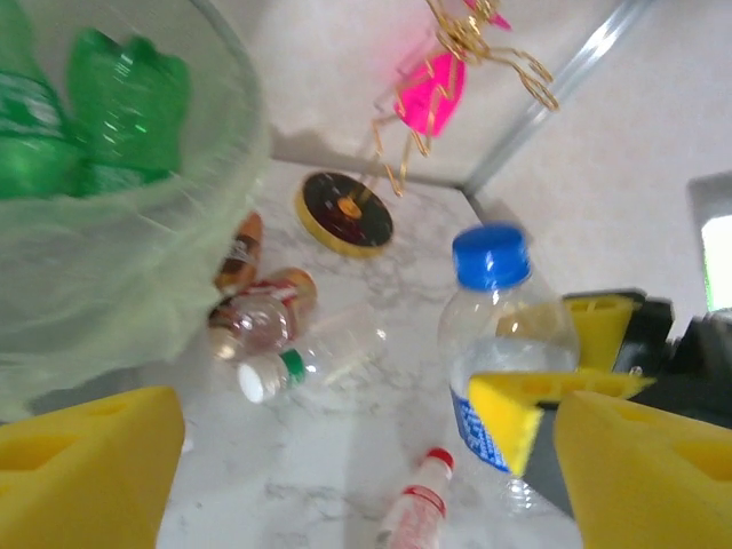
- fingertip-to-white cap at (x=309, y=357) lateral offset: left: 58mm
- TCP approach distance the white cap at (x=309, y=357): 261mm
